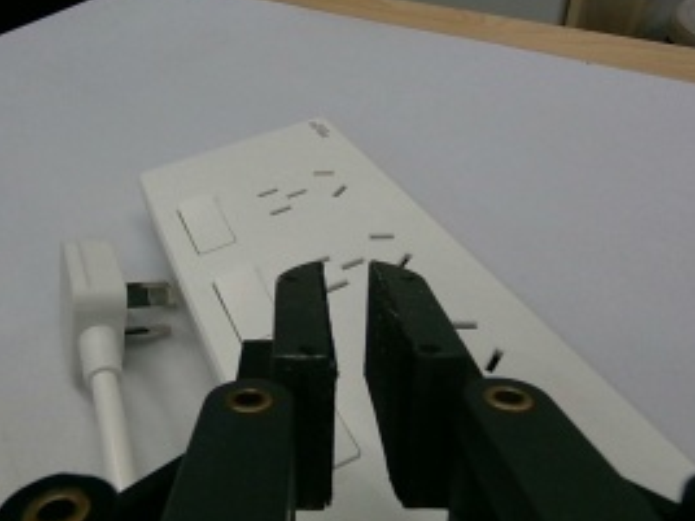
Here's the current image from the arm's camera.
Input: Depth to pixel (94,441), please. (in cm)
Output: The depth is 16 centimetres.
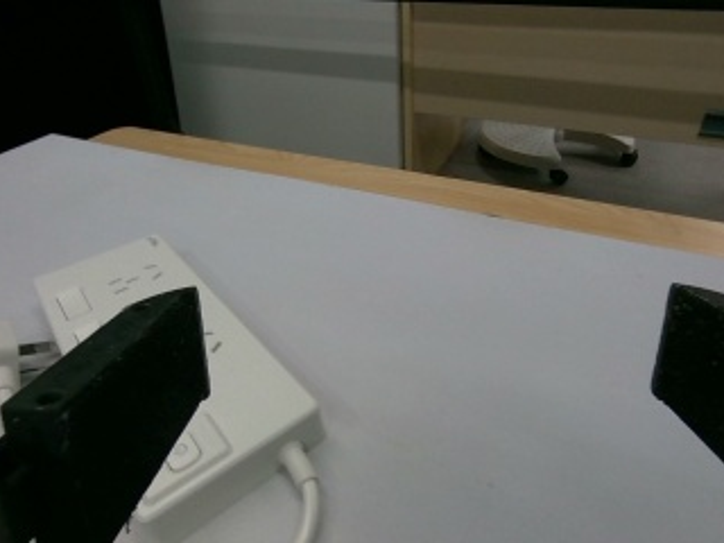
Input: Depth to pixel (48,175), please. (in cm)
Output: The depth is 53 centimetres.
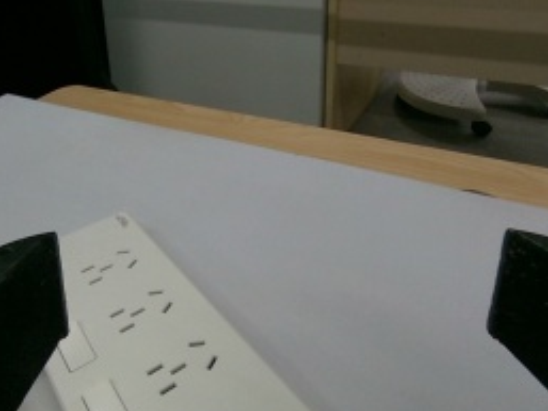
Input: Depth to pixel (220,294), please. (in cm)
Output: The depth is 28 centimetres.
